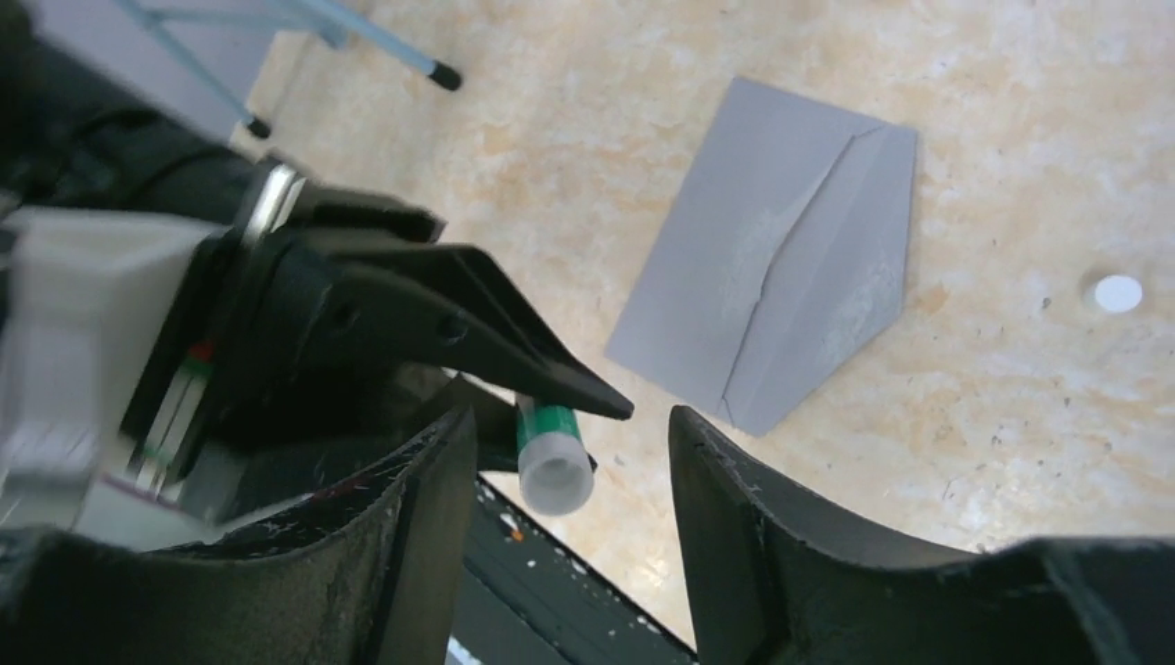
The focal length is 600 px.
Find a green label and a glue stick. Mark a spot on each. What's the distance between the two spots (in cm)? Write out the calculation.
Green label: pixel (545, 419), depth ≈ 17.3 cm
Glue stick: pixel (556, 478), depth ≈ 15.7 cm
Offset in the image plane ≈ 1.4 cm
Depth offset = 17.3 − 15.7 = 1.6 cm
Distance = √(offset in the image plane² + depth offset²) = √(1.4² + 1.6²) = 2.1 cm
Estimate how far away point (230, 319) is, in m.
0.117
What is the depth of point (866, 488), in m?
0.371
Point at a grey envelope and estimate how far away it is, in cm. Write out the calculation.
Pixel: (769, 284)
Edges: (713, 413), (853, 114)
Apparent size = √((853 − 713)² + (413 − 114)²) = 330 px
Real size ≈ 21.8 cm
Distance = focal length × real size ÷ apparent size = 600 × 21.8 ÷ 330 = 39.6 cm
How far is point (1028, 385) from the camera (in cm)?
34.1
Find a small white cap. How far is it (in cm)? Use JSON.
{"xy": [1116, 290], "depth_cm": 31.2}
